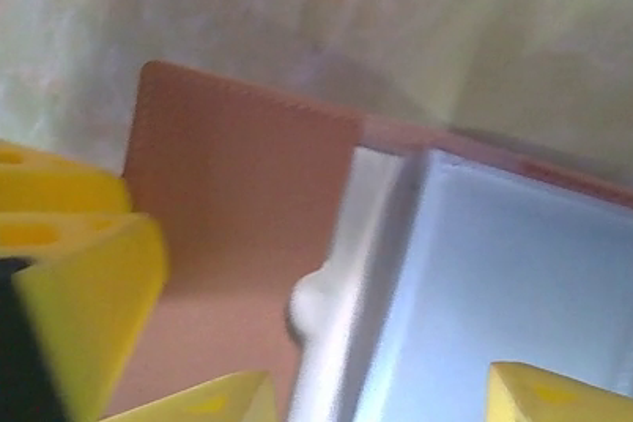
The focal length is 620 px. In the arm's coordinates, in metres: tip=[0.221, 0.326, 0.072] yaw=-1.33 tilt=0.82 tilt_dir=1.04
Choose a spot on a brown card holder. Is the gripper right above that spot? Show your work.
Brown card holder: at (240, 166)
Spot straight below the gripper: (525, 337)
Gap right in the image ≈ -0.066 m
Gap up in the image ≈ 0.041 m
Image right, in the arm's axes = (cos(yaw), sin(yaw)) = (cos(-1.33), sin(-1.33)) = (0.238, -0.971)
Image up, in the arm's axes = (-sin(yaw), cos(yaw)) = (0.971, 0.238)
Move = gap right × image right + gap up × image up = -0.066 × (0.238, -0.971) + 0.041 × (0.971, 0.238) = (0.024, 0.074) m
Goal = tip + move = (0.221, 0.326) + (0.024, 0.074) = (0.245, 0.400) m
Length of the move = √(0.024² + 0.074²) = 0.078 m
Lined up (within 0.02 m)? 0.078 ≥ 0.02, so no
